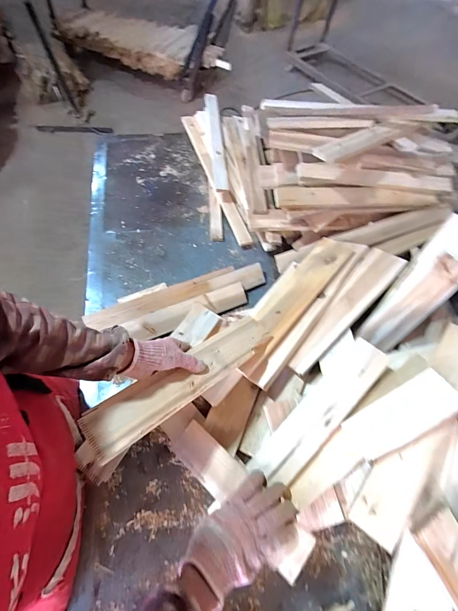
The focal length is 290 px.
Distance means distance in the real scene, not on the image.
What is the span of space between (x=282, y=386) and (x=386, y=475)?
0.739 ft

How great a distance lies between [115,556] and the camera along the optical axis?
517 mm

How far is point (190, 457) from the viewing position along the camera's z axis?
0.56 m

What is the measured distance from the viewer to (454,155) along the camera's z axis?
32.23 inches

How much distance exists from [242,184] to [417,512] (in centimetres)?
82.4

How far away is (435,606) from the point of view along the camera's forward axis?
0.49 meters

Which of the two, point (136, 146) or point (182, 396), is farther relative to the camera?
point (136, 146)

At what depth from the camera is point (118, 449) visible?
414 mm

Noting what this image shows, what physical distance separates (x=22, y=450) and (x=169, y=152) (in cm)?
102.9

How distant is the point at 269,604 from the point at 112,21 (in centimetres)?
300.1

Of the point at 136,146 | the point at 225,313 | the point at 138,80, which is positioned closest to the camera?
the point at 225,313

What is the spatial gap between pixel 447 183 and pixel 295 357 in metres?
0.63

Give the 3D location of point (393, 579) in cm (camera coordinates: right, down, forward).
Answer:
(26.2, 43.8, 50.8)

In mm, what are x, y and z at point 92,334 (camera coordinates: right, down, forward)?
(-205, 41, 422)

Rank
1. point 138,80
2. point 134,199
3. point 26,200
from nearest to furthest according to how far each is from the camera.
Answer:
point 134,199
point 26,200
point 138,80

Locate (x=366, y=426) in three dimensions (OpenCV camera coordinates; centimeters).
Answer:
(23.8, 20.9, 53.5)

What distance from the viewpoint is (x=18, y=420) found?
0.826ft

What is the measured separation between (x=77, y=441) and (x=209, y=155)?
923 mm

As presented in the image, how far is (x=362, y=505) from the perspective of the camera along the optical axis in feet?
1.61

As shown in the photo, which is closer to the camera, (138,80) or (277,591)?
(277,591)

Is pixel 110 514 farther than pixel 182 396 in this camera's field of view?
Yes

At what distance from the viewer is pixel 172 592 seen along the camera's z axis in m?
0.36

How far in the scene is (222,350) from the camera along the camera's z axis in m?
0.57
